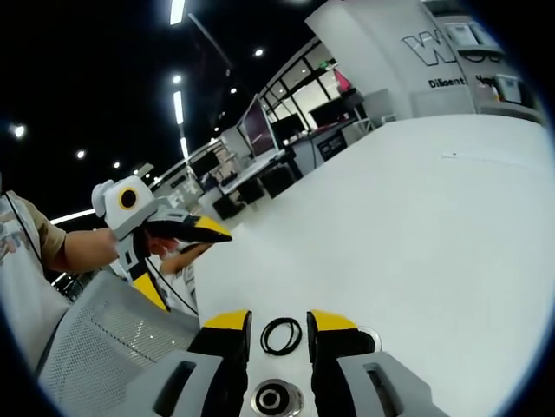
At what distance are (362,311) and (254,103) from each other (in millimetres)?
733

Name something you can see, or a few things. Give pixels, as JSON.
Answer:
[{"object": "metal wheel", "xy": [271, 399]}]

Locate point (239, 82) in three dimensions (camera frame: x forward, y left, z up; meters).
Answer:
(0.612, 0.171, 0.588)

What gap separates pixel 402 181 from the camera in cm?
29.0

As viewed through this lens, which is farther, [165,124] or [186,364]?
[165,124]

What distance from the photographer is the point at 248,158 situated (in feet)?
12.925

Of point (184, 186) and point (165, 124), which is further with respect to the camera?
point (184, 186)

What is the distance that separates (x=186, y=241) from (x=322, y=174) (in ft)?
1.520

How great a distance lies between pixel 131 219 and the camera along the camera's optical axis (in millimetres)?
180

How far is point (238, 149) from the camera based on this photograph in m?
4.064

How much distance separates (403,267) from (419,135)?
55.2 cm

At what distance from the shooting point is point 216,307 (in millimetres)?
268

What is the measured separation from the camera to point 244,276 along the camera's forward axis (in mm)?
306

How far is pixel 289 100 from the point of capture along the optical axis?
3301 mm

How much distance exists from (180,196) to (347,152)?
3.970 m

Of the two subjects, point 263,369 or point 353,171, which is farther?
point 353,171

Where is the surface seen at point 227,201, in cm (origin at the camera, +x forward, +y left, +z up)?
(324.0, 94.8, 34.8)

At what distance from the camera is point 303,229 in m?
0.337
